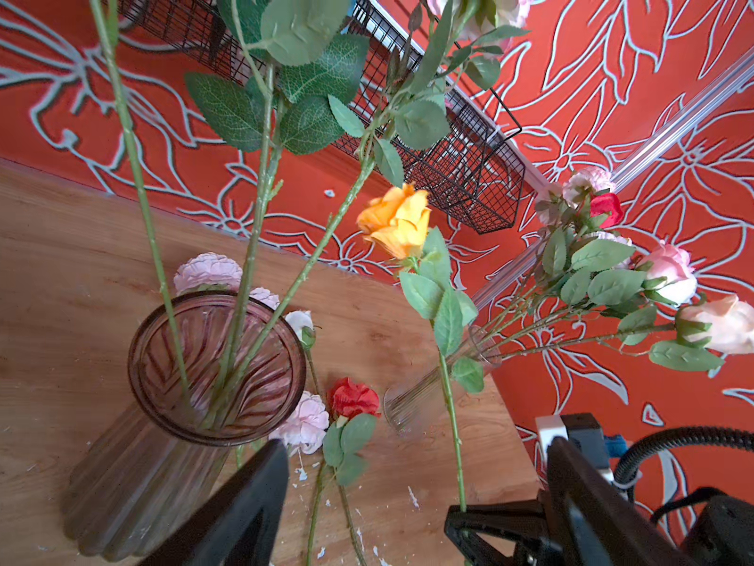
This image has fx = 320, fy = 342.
Q1. which way does the vase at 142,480 need to move to get to the red bloom at 603,205? left or right?
A1. right

Q2. State whether the red rose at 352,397 lies to the right or left of the red bloom at 603,205 as seen in the image.
A2. left

Q3. which direction does the frilly pink bloom at 302,431 need to be dragged to reach the red bloom at 603,205, right or left?
A3. right

Q4. The red bloom at 603,205 is fixed. To meet it, should the vase go farther from the camera or closer to the camera? Reply with one of those two words.
A4. farther

Q5. Toward the vase: does the frilly pink bloom at 302,431 go closer to the camera or farther from the camera?
A5. closer

